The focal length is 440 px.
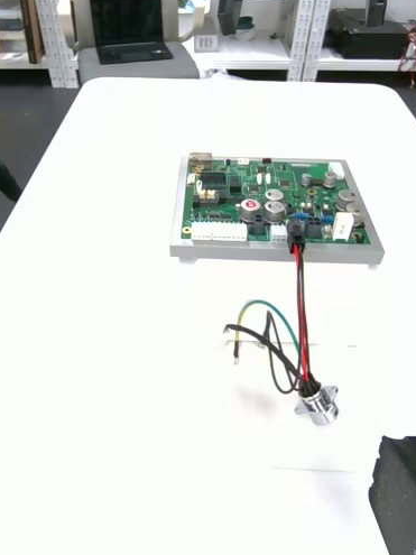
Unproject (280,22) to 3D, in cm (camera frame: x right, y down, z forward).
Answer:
(45.0, -157.4, 264.0)

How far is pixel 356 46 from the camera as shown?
8.085 feet

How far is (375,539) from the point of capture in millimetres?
383

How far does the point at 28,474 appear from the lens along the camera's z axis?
0.408 metres

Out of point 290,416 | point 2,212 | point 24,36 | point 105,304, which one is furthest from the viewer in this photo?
point 24,36

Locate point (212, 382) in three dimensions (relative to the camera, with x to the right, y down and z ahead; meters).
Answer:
(0.004, 0.114, 0.483)

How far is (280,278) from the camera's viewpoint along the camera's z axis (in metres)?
0.503

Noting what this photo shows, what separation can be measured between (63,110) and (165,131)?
1.688 metres

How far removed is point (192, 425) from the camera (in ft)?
1.474

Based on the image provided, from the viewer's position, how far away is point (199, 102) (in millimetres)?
951

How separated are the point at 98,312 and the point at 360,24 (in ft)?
8.748

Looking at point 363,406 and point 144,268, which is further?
point 144,268

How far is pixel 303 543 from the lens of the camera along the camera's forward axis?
14.94 inches

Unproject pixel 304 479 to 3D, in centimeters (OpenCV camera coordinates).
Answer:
(8.8, 18.6, 41.6)

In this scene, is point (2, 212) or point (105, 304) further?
point (2, 212)

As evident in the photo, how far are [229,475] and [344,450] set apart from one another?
11.6 centimetres

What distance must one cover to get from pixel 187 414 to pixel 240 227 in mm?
198

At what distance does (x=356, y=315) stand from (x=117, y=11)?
1755 mm

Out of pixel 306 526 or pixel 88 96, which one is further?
pixel 88 96

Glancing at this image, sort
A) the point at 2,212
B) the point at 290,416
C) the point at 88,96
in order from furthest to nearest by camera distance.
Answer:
the point at 2,212, the point at 88,96, the point at 290,416

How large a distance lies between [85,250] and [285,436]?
0.361m

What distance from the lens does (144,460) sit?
42.3 cm

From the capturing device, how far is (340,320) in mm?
538
